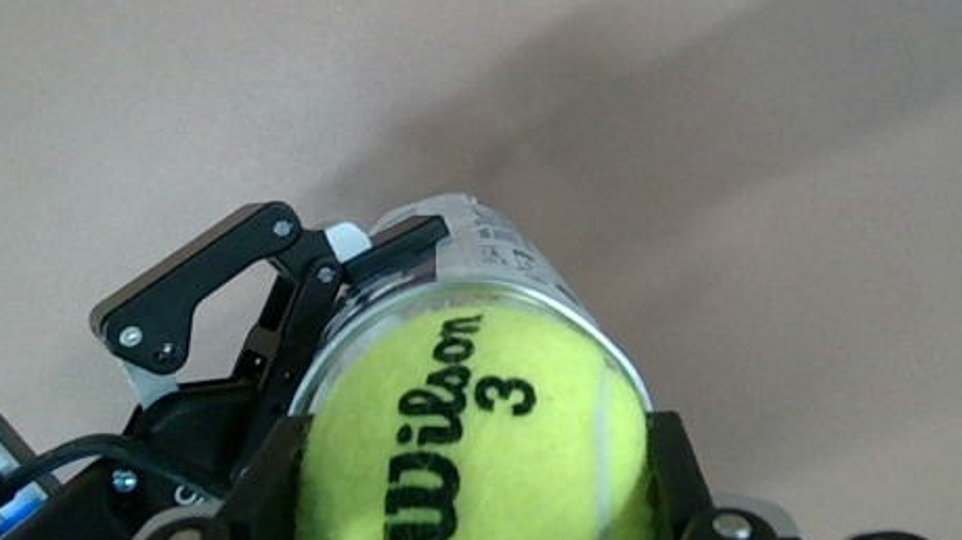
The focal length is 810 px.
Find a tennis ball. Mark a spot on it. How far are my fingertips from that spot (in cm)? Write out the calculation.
Where the fingertips would meet: pixel (479, 446), depth ≈ 16.4 cm
Tennis ball: pixel (470, 482), depth ≈ 12.1 cm
Forward = object depth - fingertip depth = 12.1 - 16.4 = -4.3 cm
Right of the fingertips ≈ 0.1 cm
Down from the fingertips ≈ -1.0 cm
Distance = √(forward² + right² + down²) = √((-4.3)² + 0.1² + (-1.0)²) = 4.4 cm
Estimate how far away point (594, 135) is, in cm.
37.1
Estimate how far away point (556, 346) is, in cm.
14.1
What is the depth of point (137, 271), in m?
0.432
